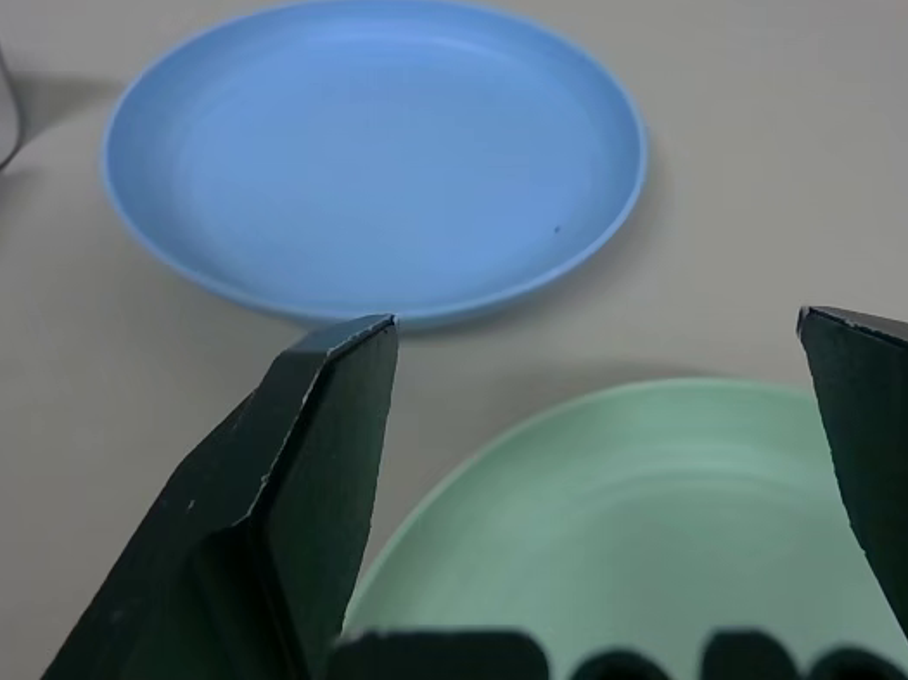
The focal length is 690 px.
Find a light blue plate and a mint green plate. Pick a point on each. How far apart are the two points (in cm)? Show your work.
Light blue plate: at (415, 160), depth ≈ 25.6 cm
Mint green plate: at (645, 516), depth ≈ 17.3 cm
Offset in the image plane ≈ 12.5 cm
Depth offset = 25.6 - 17.3 = 8.3 cm
Distance = sqrt(offset in the image plane^2 + depth offset^2) = sqrt(12.5^2 + 8.3^2) = 15.0 cm
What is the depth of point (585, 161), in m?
0.26
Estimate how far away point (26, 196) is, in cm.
22.1
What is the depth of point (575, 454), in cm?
17.5
